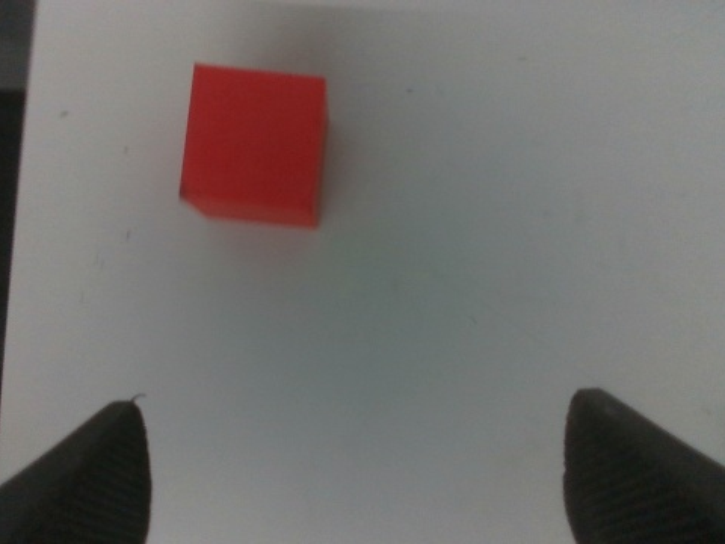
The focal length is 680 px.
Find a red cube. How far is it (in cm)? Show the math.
Location: (254, 144)
Endpoints: (187, 139), (323, 153)
Size in pixels = √((323 - 187)² + (153 - 139)²) = 137 px
Actual size ≈ 5.2 cm
Distance from the camera = focal length · actual size / size in pixels = 680 · 5.2 / 137 = 25.8 cm
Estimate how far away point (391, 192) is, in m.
0.309
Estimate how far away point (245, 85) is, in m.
0.256
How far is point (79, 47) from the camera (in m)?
0.317
